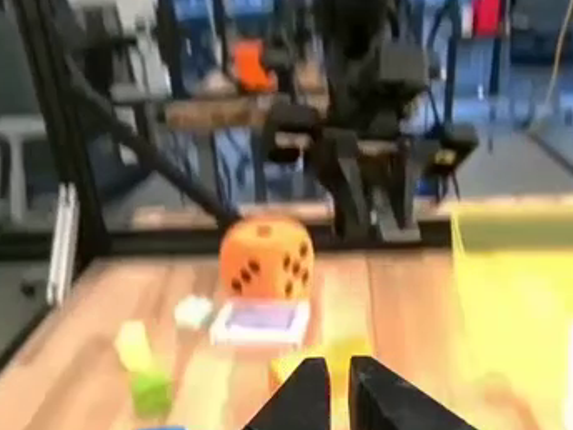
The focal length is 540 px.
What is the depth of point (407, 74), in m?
0.412
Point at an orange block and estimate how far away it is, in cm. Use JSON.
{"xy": [267, 247], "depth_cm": 58.4}
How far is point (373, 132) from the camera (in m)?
0.457
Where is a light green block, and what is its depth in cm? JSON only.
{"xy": [152, 384], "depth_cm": 46.7}
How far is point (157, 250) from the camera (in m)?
0.756
